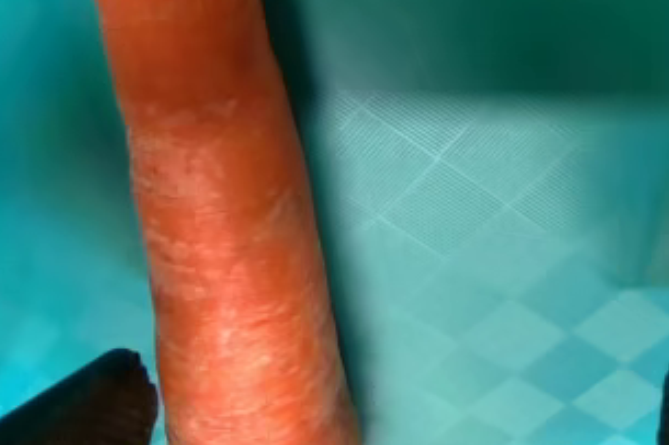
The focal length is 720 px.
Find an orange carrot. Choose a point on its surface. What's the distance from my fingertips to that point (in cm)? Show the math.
Where the fingertips would meet: at (400, 388), depth ≈ 9.5 cm
Orange carrot: at (262, 421), depth ≈ 8.9 cm
Forward = object depth - fingertip depth = 8.9 - 9.5 = -0.6 cm
Right of the fingertips ≈ -1.7 cm
Down from the fingertips ≈ 0.2 cm
Straight-line distance = √(forward² + right² + down²) = √((-0.6)² + (-1.7)² + 0.2²) = 1.8 cm
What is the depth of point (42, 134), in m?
0.093
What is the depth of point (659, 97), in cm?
8.9
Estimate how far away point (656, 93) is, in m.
0.089
